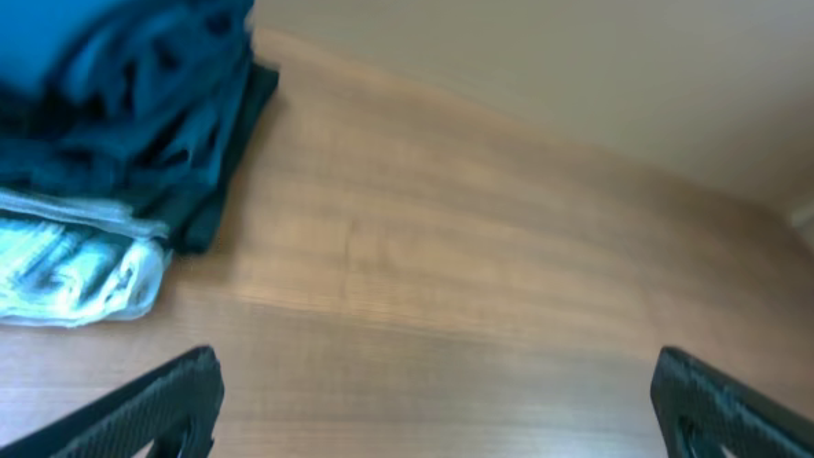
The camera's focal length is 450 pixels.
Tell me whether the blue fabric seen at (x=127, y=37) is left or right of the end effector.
left
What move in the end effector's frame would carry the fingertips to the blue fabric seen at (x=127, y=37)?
left 7.2 in, up 2.0 in, forward 8.1 in
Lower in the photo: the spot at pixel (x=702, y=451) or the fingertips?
the spot at pixel (x=702, y=451)
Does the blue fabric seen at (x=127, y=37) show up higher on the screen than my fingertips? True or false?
true
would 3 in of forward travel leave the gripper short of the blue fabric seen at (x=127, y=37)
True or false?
true
